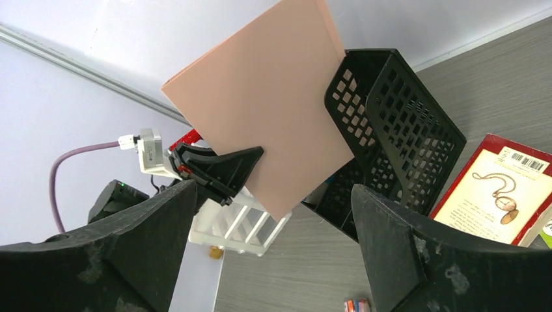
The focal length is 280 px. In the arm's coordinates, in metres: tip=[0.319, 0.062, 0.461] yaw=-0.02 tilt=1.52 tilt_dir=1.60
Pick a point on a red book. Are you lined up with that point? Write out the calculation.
Red book: pixel (495, 203)
Going straight down, the gripper lands at: (507, 293)
Offset right in the picture ≈ 0.042 m, ignoring height (the point only appears left of the landing spot because of the viewpoint)
Offset up in the picture ≈ 0.113 m
Picture right, in the arm's axes = (cos(yaw), sin(yaw)) = (cos(-0.02), sin(-0.02)) = (1.000, -0.020)
Picture up, in the arm's axes = (-sin(yaw), cos(yaw)) = (0.020, 1.000)
Move = offset right * picture right + offset up * picture up = 0.042 * (1.000, -0.020) + 0.113 * (0.020, 1.000) = (0.044, 0.112) m
Goal = tip + move = (0.319, 0.062) + (0.044, 0.112) = (0.363, 0.174) m
Length of the move = sqrt(0.044^2 + 0.112^2) = 0.120 m
Lined up (within 0.02 m)? 0.120 >= 0.02, so no
